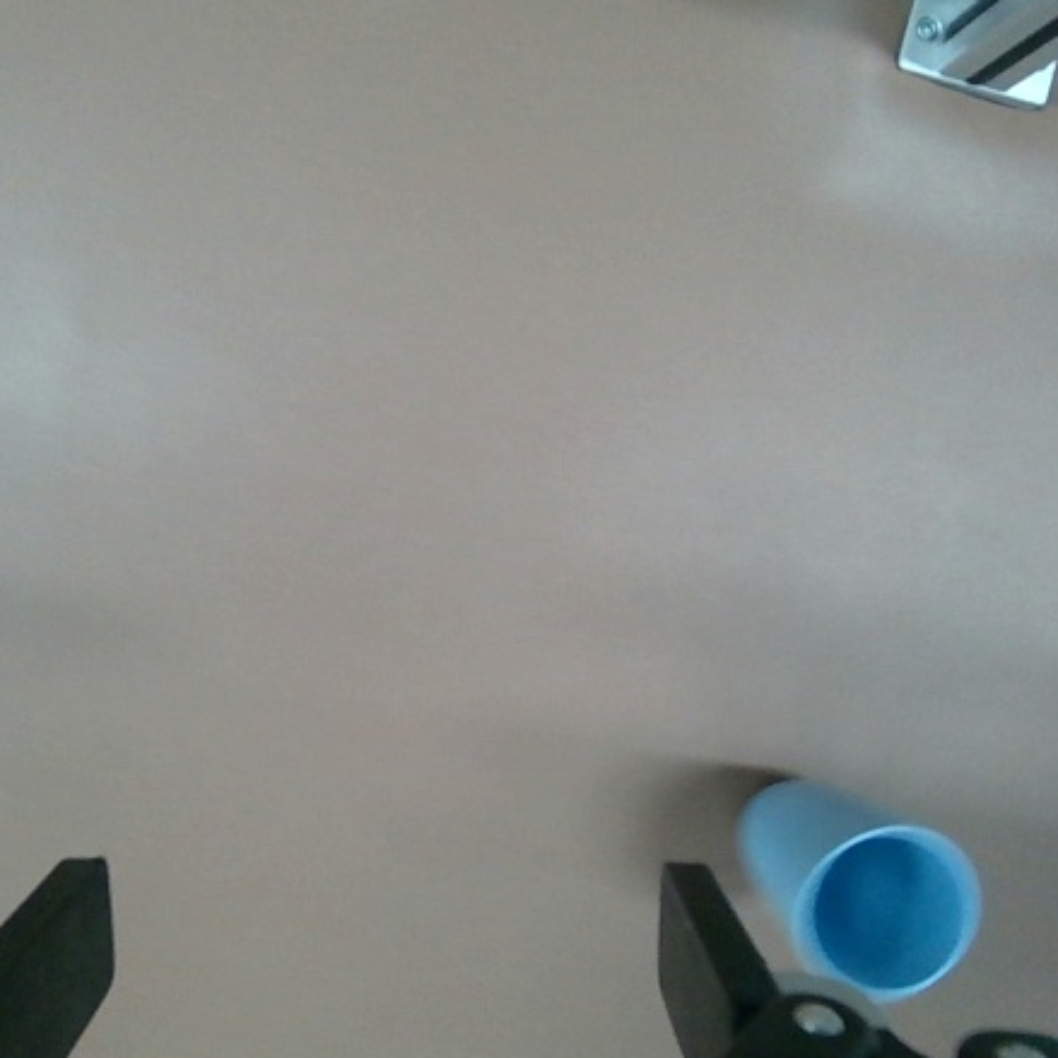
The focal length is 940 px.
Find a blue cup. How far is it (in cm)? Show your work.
Pixel: (878, 897)
Edges: (738, 835), (968, 946)
Size in the image = sqrt((968 - 738)^2 + (946 - 835)^2) = 255 px
Actual size: about 11.7 cm
Depth = focal length * actual size / size in the image = 940 * 11.7 / 255 = 43.1 cm
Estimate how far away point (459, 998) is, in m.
0.50
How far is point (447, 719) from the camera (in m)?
0.49
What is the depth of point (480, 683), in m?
0.49
